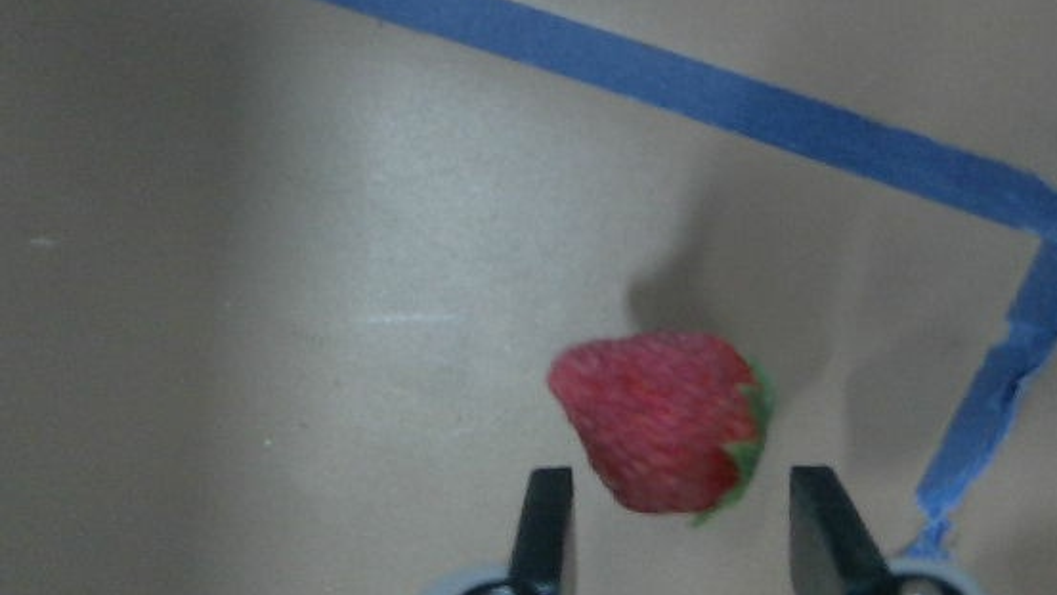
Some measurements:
To grasp the strawberry located at [662, 421], the gripper must open about 3.3cm.
The distance between the lens and the strawberry located at [662, 421] is 14.3cm.
